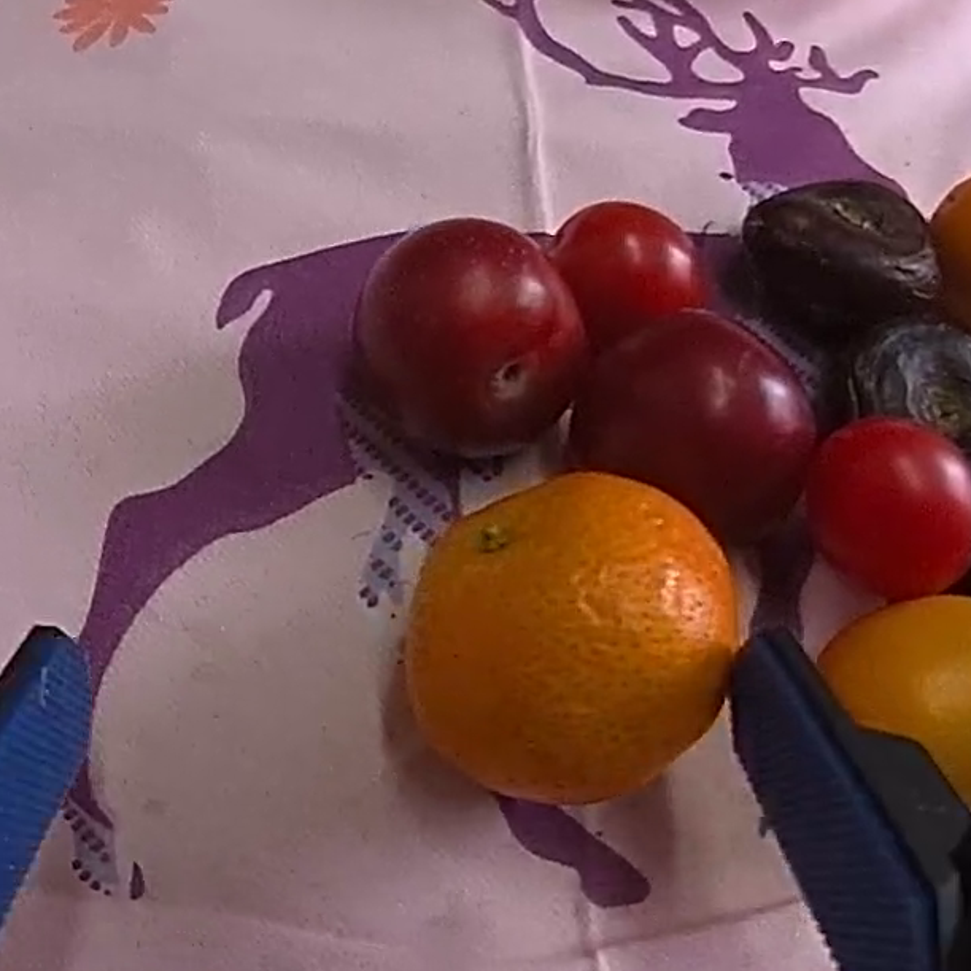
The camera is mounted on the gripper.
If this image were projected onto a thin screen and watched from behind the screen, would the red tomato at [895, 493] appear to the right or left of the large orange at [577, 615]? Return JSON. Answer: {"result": "left"}
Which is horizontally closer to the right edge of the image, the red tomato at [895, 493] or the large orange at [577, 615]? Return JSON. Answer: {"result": "the red tomato"}
